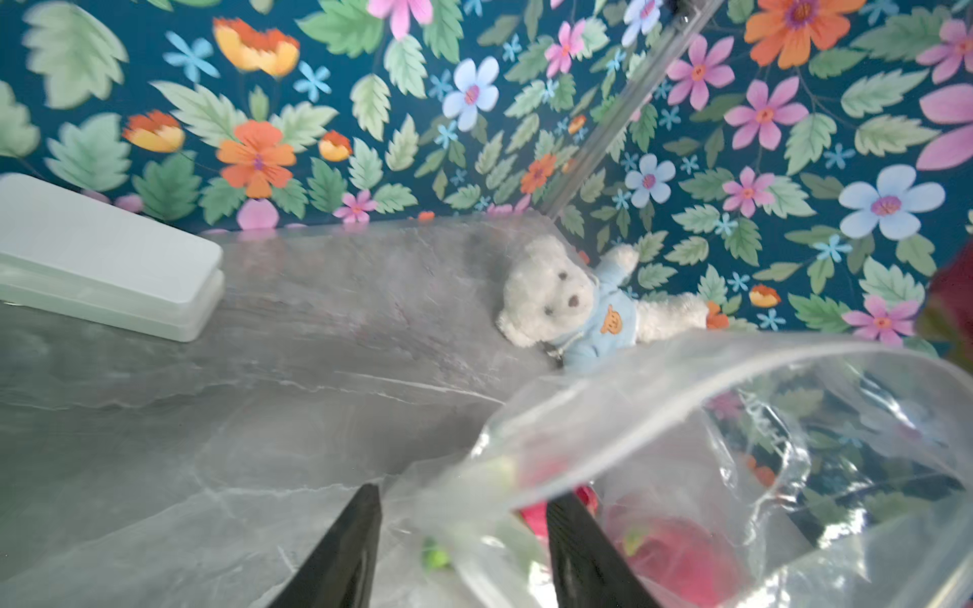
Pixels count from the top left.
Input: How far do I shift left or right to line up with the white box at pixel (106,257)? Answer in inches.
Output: 10.6 in to the left to line up with the white box at pixel (106,257).
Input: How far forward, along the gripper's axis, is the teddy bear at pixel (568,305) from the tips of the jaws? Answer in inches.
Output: The teddy bear at pixel (568,305) is 12.7 in ahead.
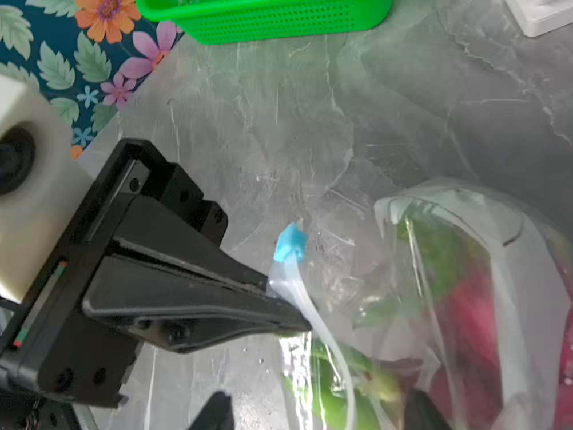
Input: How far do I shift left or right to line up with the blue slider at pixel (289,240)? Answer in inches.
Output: 0.3 in to the left to line up with the blue slider at pixel (289,240).
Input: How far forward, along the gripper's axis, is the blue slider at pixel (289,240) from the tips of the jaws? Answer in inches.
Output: The blue slider at pixel (289,240) is 2.7 in ahead.
